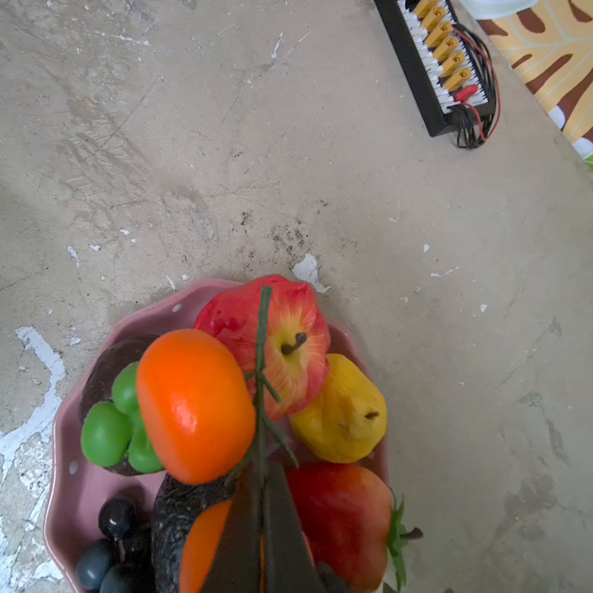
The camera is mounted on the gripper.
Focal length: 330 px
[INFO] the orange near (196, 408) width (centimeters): 3.1
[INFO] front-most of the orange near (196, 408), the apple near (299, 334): orange
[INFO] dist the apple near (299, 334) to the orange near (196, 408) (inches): 2.9
